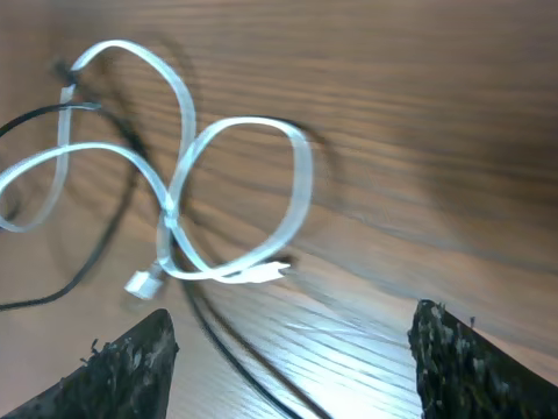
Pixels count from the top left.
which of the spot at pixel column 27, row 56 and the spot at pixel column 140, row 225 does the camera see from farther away spot at pixel column 27, row 56
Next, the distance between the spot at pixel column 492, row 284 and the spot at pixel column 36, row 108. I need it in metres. 0.370
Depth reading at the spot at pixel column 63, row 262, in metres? 0.295
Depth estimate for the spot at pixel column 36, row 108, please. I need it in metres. 0.332
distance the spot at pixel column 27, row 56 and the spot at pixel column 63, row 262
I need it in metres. 0.200
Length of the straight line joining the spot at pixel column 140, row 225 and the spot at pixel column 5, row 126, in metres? 0.211
